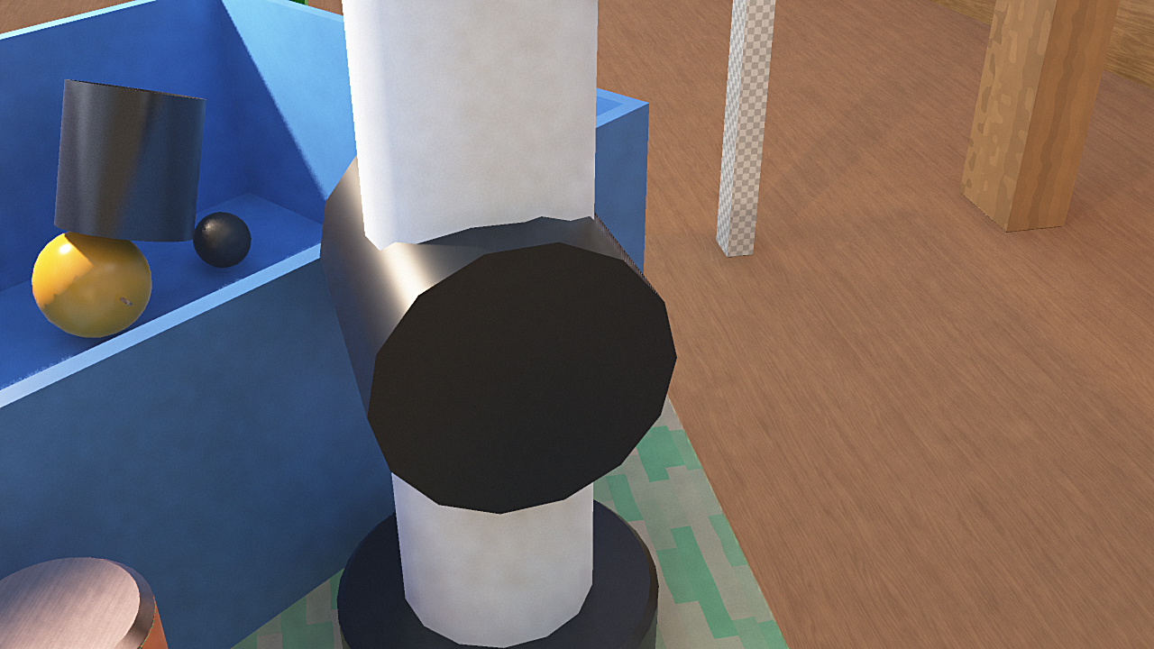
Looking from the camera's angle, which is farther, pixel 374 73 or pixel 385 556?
pixel 385 556

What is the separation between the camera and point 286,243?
2.804 feet

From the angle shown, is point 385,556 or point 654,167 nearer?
point 385,556

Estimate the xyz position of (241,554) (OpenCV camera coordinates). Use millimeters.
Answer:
(-149, 102, 509)

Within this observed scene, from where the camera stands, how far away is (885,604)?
1630mm

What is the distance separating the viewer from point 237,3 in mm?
834

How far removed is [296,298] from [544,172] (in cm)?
15.8

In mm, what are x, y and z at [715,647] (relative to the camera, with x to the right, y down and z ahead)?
(63, 148, 524)

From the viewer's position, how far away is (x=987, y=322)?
7.479 feet

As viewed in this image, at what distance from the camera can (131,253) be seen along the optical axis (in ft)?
2.374

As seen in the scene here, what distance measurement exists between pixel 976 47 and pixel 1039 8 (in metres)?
1.403

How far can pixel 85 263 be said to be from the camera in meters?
0.701

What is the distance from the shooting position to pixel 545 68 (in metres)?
0.356

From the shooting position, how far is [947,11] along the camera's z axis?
160.26 inches

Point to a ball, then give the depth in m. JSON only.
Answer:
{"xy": [222, 240], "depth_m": 0.799}

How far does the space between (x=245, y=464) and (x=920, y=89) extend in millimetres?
3218

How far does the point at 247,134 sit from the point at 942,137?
2.542 metres

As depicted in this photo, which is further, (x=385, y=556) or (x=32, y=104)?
(x=32, y=104)
